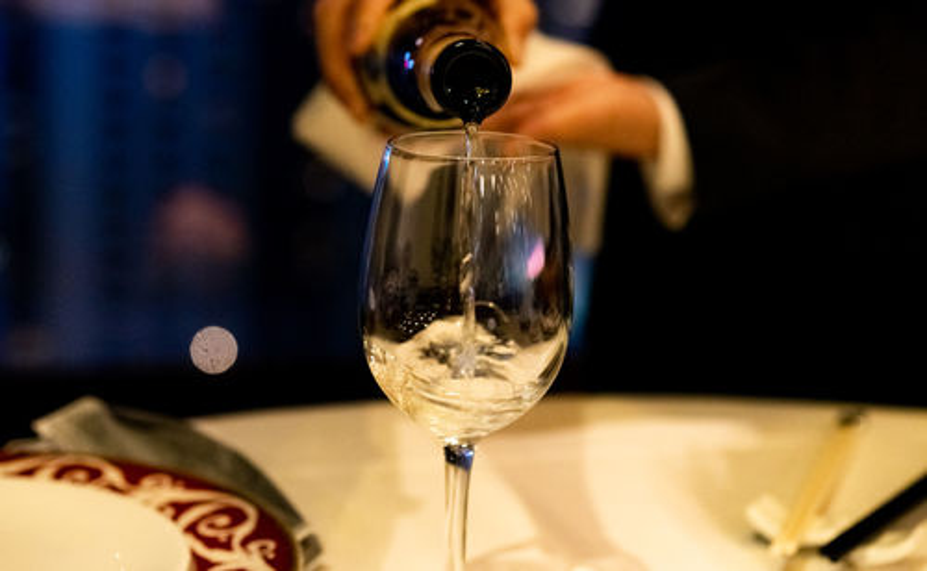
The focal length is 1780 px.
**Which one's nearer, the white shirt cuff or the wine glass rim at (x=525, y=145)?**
the wine glass rim

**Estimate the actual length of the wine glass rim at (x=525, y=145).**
about 6.6 centimetres

